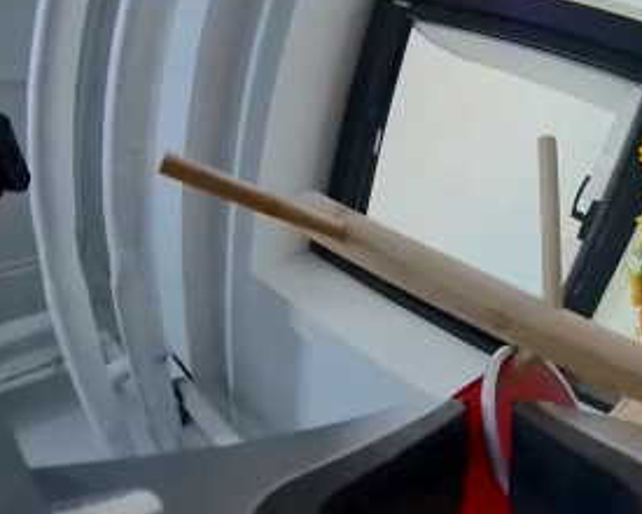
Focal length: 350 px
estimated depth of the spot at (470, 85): 33.4 inches
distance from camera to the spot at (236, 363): 59.3 inches
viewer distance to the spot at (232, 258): 50.3 inches
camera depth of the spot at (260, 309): 48.5 inches
